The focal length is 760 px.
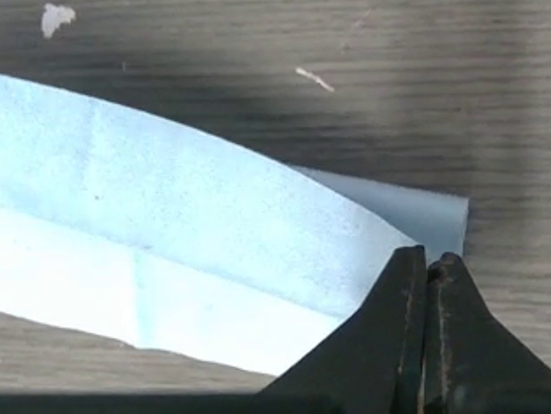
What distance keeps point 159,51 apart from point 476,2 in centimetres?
7.5

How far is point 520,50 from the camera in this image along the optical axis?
15.4 cm

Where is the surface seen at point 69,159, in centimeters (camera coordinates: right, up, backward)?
(-4.2, 1.0, -17.3)

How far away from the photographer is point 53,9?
0.192m

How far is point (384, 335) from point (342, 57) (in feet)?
0.284

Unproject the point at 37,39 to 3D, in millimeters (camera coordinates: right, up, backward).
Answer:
(-55, 40, -197)

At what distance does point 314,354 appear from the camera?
96 mm

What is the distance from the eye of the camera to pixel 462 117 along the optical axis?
16.4cm

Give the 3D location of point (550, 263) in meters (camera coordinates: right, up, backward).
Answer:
(0.063, -0.013, -0.168)

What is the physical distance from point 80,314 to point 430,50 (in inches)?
4.85

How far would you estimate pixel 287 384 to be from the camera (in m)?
0.084

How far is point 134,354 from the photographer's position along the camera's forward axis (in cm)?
22.4

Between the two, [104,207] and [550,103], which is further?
[104,207]

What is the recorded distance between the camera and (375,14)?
0.163 m

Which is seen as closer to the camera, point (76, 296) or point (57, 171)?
point (57, 171)

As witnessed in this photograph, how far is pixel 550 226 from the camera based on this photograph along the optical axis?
165 millimetres

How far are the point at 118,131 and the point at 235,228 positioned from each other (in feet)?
0.104

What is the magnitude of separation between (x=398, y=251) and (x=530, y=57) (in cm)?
5.1

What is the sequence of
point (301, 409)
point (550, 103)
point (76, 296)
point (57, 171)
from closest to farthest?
1. point (301, 409)
2. point (550, 103)
3. point (57, 171)
4. point (76, 296)

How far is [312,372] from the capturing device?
0.293 feet

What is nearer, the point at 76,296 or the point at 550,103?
the point at 550,103

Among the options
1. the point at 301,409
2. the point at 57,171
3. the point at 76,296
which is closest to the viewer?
the point at 301,409
